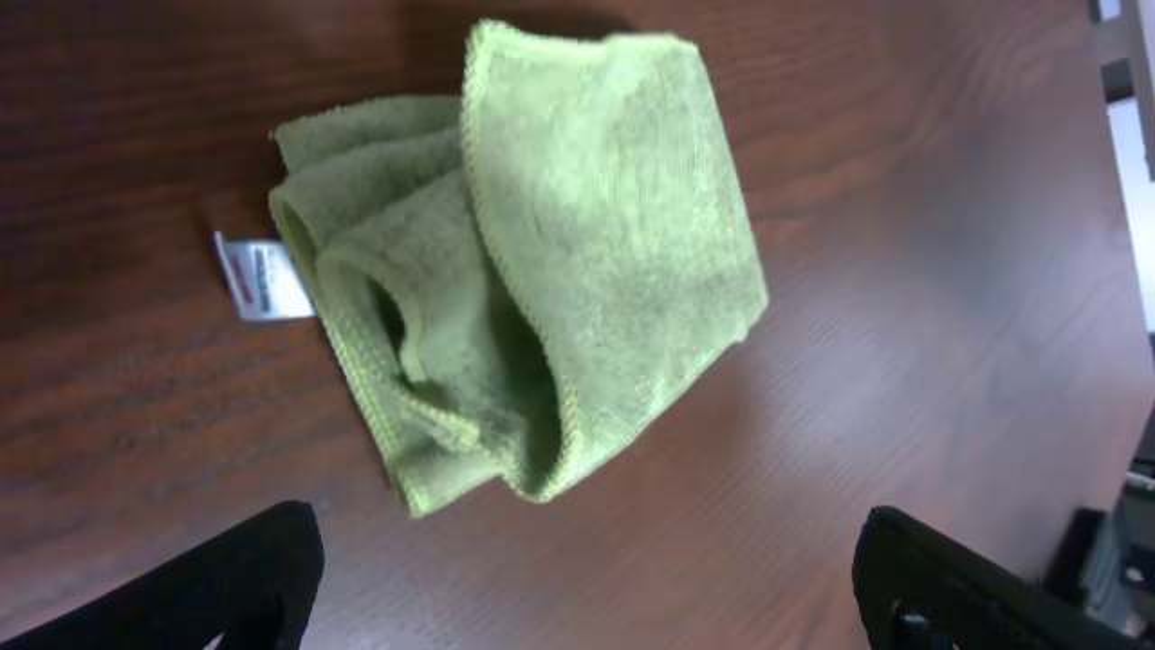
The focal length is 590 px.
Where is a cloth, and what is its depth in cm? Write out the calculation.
Location: (515, 224)
Edges: (464, 86), (625, 445)
Apparent size = √((625 - 464)² + (445 - 86)²) = 393 px
Actual size ≈ 10.2 cm
Distance from the camera = focal length · actual size / apparent size = 590 · 10.2 / 393 = 15.3 cm
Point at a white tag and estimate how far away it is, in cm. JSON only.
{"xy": [266, 287], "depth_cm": 16.2}
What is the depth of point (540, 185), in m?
0.165
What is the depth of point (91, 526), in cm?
13.8
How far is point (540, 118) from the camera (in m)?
0.154
